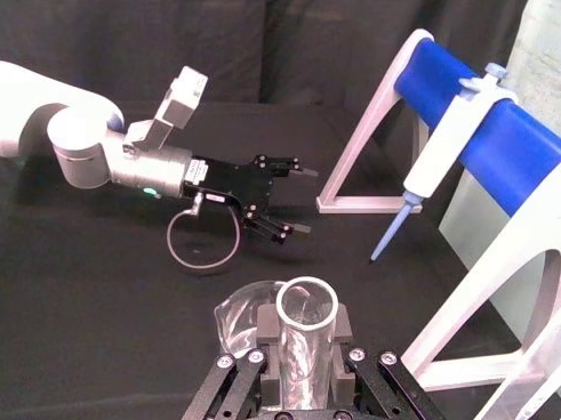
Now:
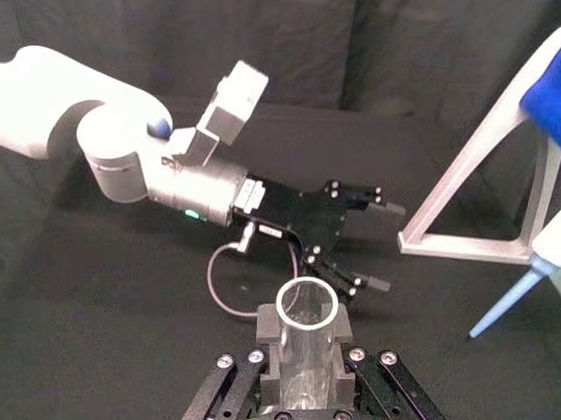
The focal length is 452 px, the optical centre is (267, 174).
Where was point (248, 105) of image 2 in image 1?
[195, 98]
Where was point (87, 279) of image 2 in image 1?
[59, 258]
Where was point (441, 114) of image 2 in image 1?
[345, 101]
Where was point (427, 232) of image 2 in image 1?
[338, 194]
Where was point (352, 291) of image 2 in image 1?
[282, 235]
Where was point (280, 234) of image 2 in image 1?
[223, 199]
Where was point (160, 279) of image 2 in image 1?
[123, 252]
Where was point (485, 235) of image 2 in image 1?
[383, 194]
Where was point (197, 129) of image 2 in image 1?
[155, 119]
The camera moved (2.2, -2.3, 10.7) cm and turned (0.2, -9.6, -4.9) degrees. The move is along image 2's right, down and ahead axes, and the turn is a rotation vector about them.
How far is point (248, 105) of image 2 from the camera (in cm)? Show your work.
Same point in image 1: (195, 98)
Lens distortion: small
With the camera's turn undone = (195, 98) rotated by (-0.2, 9.6, 4.9) degrees = (278, 98)
Disparity in x = 278 − 248 = 30 px
Pixels from centre = 278 − 267 = 11 px
Depth = (focal length × move right − pixels from centre × move ahead) / disparity = (452 × 2.2 − 11 × 10.7) / 30 = (994.4 − 117.7) / 30 = 876.7 / 30 = 29.2 cm
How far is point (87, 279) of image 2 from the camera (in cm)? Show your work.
Same point in image 1: (59, 258)
Lens distortion: small
With the camera's turn undone = (59, 258) rotated by (-0.2, 9.6, 4.9) degrees = (139, 241)
Disparity in x = 139 − 87 = 52 px
Pixels from centre = 139 − 267 = -128 px
Depth = (focal length × move right − pixels from centre × move ahead) / disparity = (452 × 2.2 − (-128) × 10.7) / 52 = (994.4 − (-1369.6)) / 52 = 2364 / 52 = 45.5 cm
